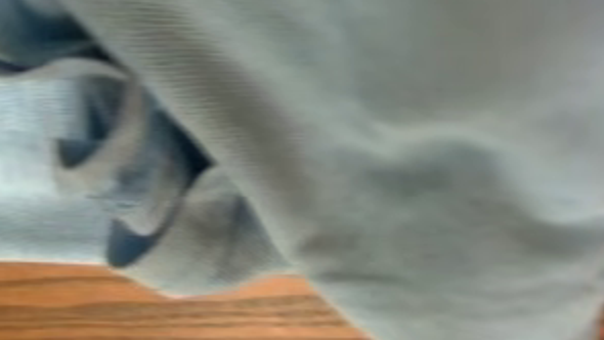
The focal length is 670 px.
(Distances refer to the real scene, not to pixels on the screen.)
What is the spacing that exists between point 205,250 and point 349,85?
0.149 feet

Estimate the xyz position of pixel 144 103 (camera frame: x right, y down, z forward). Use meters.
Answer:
(-0.029, -0.012, 0.120)

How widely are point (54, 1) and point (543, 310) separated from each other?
109 millimetres

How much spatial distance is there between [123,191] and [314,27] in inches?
1.88

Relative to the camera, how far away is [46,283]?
19.0 centimetres

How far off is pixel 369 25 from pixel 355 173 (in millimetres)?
28

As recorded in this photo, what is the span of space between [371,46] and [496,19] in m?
0.019

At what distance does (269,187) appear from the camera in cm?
12.5

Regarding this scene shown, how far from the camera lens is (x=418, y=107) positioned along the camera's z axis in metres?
0.117

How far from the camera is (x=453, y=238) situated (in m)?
0.132

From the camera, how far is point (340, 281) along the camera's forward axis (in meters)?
0.136

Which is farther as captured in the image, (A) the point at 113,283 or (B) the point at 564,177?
(A) the point at 113,283

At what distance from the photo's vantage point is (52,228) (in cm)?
16.8

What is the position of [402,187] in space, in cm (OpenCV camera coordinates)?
(1.7, 0.3, 12.7)

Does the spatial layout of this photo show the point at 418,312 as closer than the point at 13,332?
Yes

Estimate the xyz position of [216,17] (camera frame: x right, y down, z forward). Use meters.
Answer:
(-0.014, -0.025, 0.109)

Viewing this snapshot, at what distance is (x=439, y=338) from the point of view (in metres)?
0.142

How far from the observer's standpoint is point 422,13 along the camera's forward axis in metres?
0.111

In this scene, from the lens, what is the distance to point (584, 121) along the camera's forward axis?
0.399 feet

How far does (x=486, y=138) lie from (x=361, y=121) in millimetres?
21
